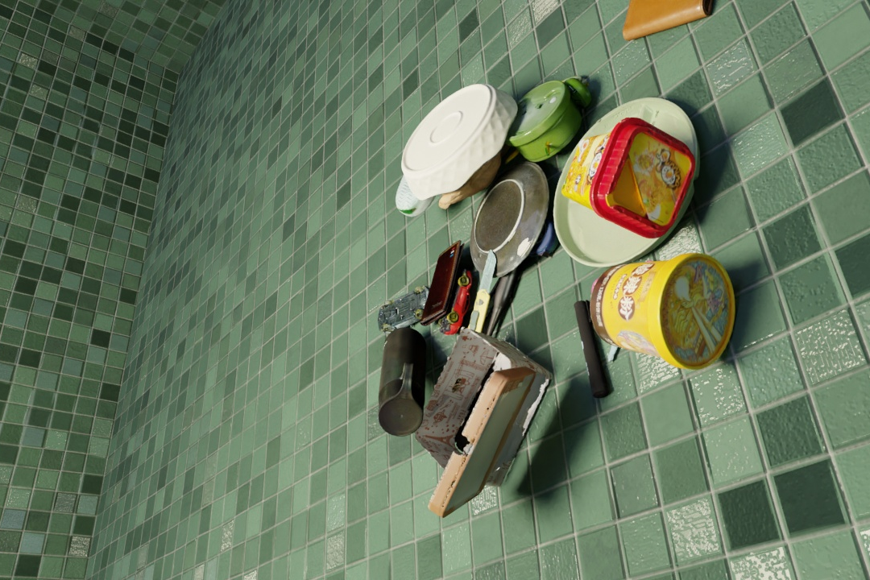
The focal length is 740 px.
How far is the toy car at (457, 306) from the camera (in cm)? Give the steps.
Edges: (471, 271), (443, 334)
Actual span across the view ≈ 10.5 cm
Span in pixels = sqrt((471 - 443)^2 + (334 - 271)^2) = 69 px
Distance = focal length * actual span / span in pixels = 740 * 10.5 / 69 = 112.6 cm
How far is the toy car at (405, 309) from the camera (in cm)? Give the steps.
Edges: (377, 322), (427, 297)
Actual span across the view ≈ 9.3 cm
Span in pixels = sqrt((427 - 377)^2 + (322 - 297)^2) = 56 px
Distance = focal length * actual span / span in pixels = 740 * 9.3 / 56 = 122.9 cm
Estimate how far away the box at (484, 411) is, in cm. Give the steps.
Edges: (509, 342), (432, 513)
Actual span across the view ≈ 23.6 cm
Span in pixels = sqrt((509 - 432)^2 + (513 - 342)^2) = 188 px
Distance = focal length * actual span / span in pixels = 740 * 23.6 / 188 = 92.9 cm
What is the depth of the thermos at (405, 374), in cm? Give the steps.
Edges: (405, 326), (401, 436)
Actual span across the view ≈ 16.0 cm
Span in pixels = sqrt((405 - 401)^2 + (436 - 326)^2) = 110 px
Distance = focal length * actual span / span in pixels = 740 * 16.0 / 110 = 107.6 cm
